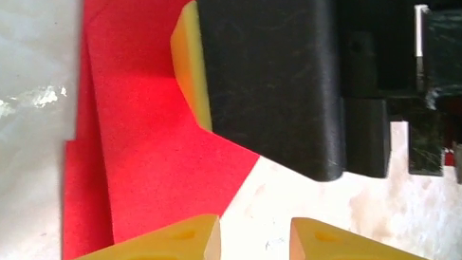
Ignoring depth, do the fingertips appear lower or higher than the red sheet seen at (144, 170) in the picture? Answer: Lower
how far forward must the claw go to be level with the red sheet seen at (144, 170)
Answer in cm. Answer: 3.9 cm
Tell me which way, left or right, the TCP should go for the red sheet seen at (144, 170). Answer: Left
